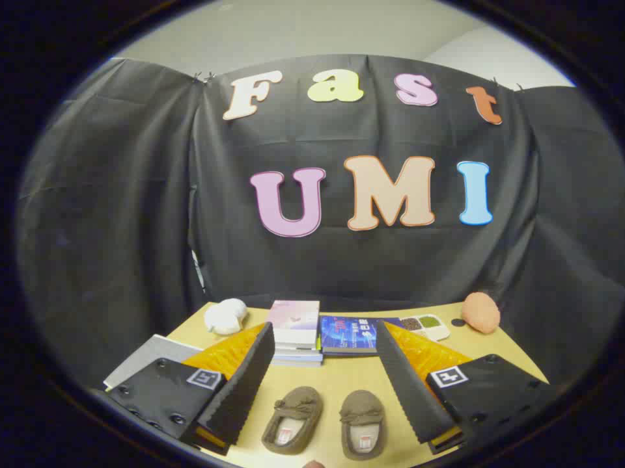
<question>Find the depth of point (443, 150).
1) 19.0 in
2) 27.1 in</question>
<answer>2</answer>
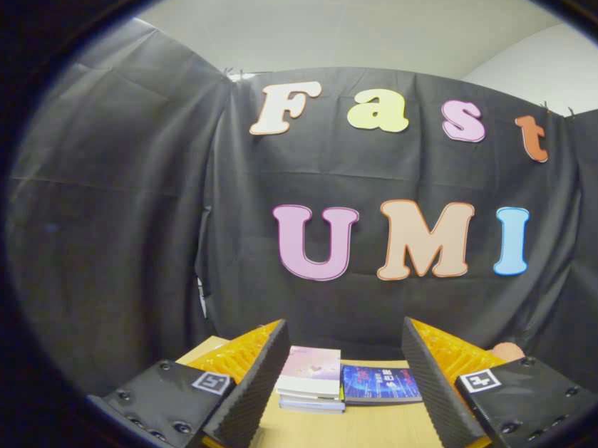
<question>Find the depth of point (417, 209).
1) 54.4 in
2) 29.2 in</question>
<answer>2</answer>
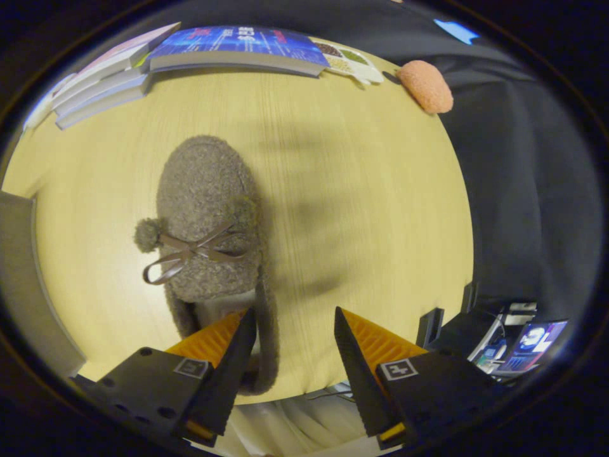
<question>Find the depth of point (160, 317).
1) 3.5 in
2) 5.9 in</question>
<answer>2</answer>
